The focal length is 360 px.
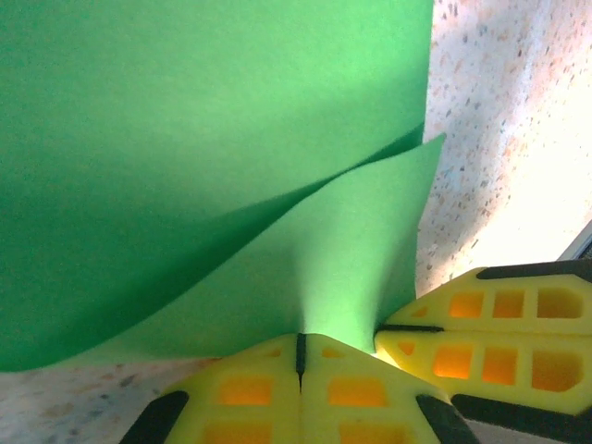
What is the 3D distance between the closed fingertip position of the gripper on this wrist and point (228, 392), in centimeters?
2.9

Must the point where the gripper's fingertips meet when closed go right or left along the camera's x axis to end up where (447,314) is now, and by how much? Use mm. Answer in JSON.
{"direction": "right", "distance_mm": 45}

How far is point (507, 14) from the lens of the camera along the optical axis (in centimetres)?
10.2

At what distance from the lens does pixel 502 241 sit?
17.2cm

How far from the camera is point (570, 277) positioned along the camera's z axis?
0.10 m

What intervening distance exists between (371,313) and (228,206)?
0.216 ft

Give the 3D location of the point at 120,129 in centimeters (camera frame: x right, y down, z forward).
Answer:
(-2.4, -1.3, 5.0)

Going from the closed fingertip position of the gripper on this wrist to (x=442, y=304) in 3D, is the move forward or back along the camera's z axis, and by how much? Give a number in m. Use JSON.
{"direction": "forward", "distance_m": 0.021}

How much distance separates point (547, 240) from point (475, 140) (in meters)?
0.15

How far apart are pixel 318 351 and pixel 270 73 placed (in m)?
0.06

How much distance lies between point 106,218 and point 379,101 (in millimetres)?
61

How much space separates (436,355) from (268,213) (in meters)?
0.07

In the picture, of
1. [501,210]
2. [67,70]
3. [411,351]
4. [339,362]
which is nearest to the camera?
[67,70]

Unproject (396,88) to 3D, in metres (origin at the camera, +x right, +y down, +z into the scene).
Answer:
(0.023, -0.031, 0.083)

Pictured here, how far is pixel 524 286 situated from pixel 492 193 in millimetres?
50

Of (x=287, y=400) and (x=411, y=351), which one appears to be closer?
(x=287, y=400)

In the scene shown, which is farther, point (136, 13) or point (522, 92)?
point (522, 92)

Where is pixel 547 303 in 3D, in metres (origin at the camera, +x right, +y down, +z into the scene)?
(0.071, 0.023, 0.100)

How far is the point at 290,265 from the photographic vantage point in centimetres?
8.0

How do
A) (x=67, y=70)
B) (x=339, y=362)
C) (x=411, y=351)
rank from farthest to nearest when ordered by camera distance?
(x=411, y=351), (x=339, y=362), (x=67, y=70)

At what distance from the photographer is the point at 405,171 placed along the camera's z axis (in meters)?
0.10

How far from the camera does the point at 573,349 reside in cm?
8.3

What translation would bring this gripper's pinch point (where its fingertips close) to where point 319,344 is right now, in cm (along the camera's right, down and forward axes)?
(0.4, -0.6, -1.1)

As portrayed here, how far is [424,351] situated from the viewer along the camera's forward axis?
105 millimetres

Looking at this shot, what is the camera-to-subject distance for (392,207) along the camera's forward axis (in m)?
0.10

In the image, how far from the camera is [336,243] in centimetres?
8.7

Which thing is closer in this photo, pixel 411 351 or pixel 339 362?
pixel 339 362
